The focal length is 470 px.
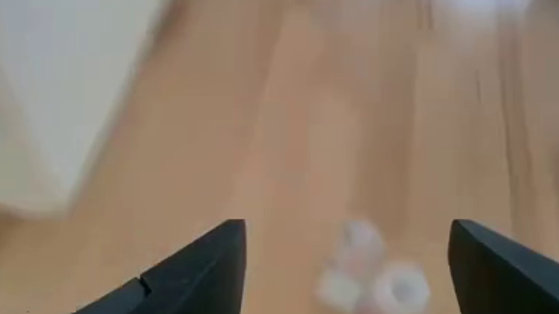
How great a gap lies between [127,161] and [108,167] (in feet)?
0.050

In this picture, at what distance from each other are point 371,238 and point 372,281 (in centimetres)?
3.5

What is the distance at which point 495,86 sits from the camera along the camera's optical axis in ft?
1.639

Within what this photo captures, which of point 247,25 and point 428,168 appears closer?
point 428,168

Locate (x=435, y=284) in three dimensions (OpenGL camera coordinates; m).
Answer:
(0.124, -0.101, -0.371)

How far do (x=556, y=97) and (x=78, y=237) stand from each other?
49.4 cm

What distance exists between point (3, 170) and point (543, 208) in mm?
436

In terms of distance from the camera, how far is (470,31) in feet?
1.773

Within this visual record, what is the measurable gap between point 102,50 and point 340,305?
255mm

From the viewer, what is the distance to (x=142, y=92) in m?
0.422

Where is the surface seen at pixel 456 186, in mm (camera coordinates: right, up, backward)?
(160, -27, -423)

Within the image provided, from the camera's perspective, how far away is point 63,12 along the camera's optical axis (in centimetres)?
26.7

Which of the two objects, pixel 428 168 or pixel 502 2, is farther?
pixel 502 2

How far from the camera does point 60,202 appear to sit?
34.0 cm

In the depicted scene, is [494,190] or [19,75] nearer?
[19,75]

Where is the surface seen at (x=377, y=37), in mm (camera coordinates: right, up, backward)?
(106, 130, -511)

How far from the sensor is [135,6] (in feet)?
1.273

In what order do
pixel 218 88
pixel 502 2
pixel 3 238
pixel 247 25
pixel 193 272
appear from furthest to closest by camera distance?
pixel 502 2, pixel 247 25, pixel 218 88, pixel 3 238, pixel 193 272

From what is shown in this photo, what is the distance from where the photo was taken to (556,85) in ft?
1.697

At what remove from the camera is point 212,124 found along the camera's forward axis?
41.7 cm

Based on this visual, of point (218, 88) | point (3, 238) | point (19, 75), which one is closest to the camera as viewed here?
point (19, 75)

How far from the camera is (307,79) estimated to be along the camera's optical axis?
18.19 inches

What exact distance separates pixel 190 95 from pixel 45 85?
0.558ft
